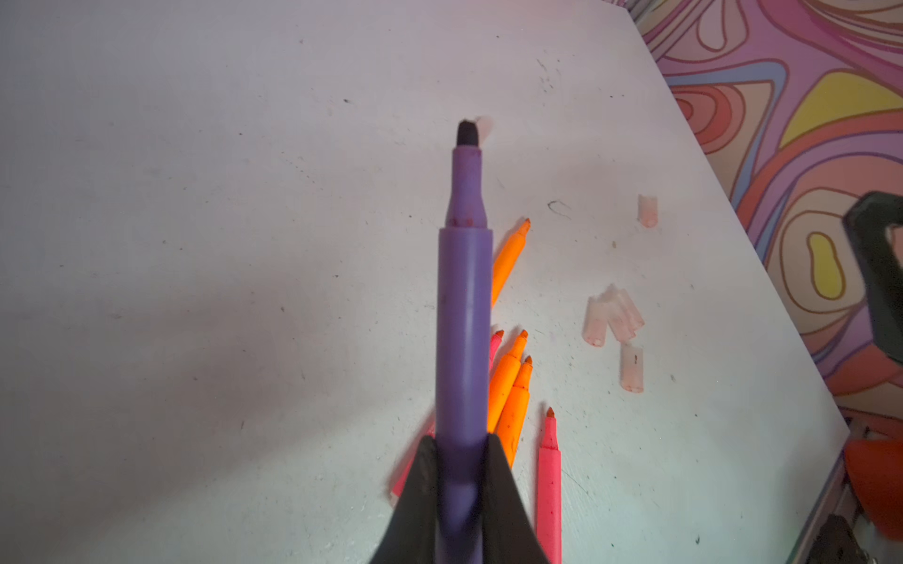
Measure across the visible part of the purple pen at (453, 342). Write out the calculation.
Actual span ≈ 1.3 cm
Edge pixels: (436, 342), (486, 343)
Span in the image = √((486 - 436)² + (343 - 342)²) = 50 px
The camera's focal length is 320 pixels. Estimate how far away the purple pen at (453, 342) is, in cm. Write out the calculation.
Distance = focal length · actual span / span in the image = 320 · 1.3 / 50 = 8.3 cm
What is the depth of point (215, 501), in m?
0.15
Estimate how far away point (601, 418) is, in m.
0.26
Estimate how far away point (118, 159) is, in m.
0.17
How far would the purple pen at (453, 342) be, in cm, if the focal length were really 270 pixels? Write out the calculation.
Distance = focal length · actual span / span in the image = 270 · 1.3 / 50 = 7.0 cm
